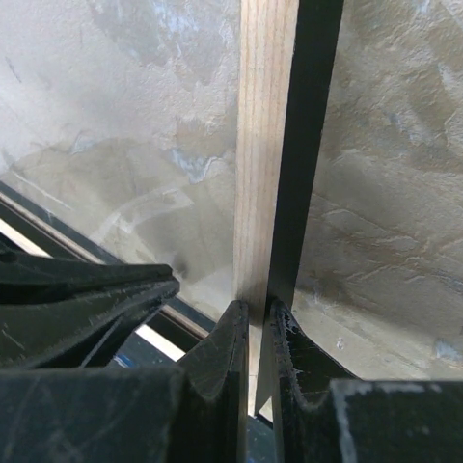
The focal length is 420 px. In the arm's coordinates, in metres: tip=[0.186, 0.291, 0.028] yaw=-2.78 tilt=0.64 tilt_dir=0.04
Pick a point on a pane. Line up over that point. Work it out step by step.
Pane: pixel (76, 92)
Going straight down, the gripper lands at: (289, 283)
Offset right in the picture ~ -0.108 m
Offset up in the picture ~ 0.055 m
Picture right, in the arm's axes = (cos(yaw), sin(yaw)) = (cos(-2.78), sin(-2.78)) = (-0.935, -0.354)
Picture up, in the arm's axes = (-sin(yaw), cos(yaw)) = (0.354, -0.935)
Move = offset right * picture right + offset up * picture up = -0.108 * (-0.935, -0.354) + 0.055 * (0.354, -0.935) = (0.120, -0.013) m
New position = tip + move = (0.186, 0.291) + (0.120, -0.013) = (0.306, 0.278) m
Distance to move = sqrt(0.120**2 + (-0.013)**2) = 0.121 m
Already lined up (within 0.02 m)? 0.121 >= 0.02, so no
